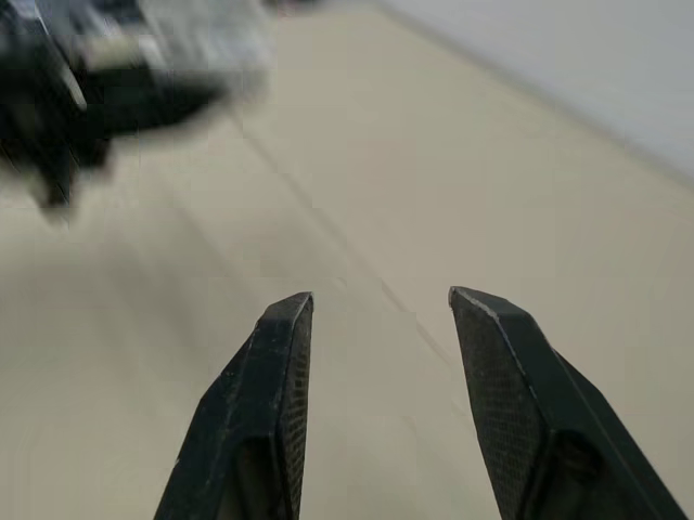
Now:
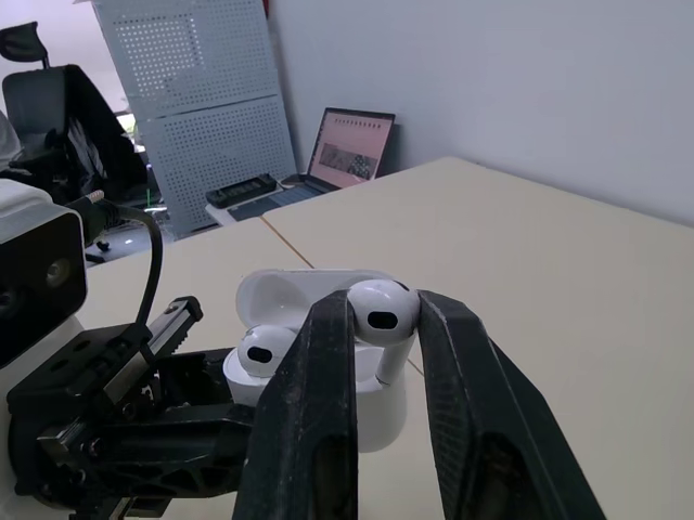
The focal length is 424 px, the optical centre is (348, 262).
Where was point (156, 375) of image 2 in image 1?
moved
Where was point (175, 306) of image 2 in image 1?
moved
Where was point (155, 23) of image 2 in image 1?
out of view
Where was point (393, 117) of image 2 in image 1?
out of view
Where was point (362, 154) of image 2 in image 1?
out of view
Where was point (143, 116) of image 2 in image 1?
out of view
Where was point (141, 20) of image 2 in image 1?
out of view
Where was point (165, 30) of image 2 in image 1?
out of view
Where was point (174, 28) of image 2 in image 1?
out of view
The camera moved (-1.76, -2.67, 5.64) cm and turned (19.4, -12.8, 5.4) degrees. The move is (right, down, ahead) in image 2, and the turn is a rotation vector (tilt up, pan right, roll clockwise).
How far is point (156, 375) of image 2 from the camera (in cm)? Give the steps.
In image 1: it moved, so can't triangulate
Depth ≈ 14.8 cm
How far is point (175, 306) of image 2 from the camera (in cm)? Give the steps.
In image 1: it moved, so can't triangulate
Depth ≈ 18.1 cm
